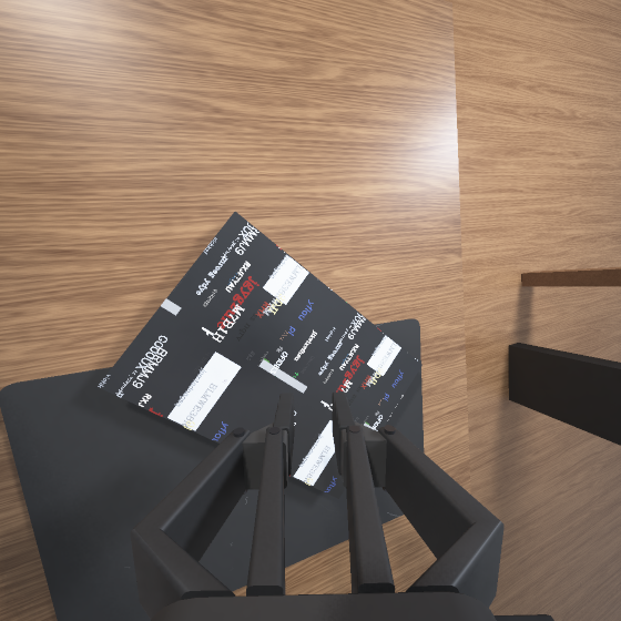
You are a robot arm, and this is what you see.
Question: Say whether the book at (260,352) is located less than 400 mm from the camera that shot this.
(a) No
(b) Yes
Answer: (b) Yes

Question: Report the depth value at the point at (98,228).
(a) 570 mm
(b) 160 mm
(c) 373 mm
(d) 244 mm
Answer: (b) 160 mm

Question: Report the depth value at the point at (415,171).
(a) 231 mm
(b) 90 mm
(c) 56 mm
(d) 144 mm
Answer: (a) 231 mm

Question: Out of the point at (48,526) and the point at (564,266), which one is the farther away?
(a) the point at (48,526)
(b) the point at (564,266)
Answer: (b) the point at (564,266)

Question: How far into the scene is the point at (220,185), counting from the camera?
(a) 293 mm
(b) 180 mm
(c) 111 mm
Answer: (b) 180 mm

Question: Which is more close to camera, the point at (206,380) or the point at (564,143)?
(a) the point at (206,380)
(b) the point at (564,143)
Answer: (a) the point at (206,380)

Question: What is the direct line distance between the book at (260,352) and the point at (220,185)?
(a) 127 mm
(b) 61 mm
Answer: (a) 127 mm

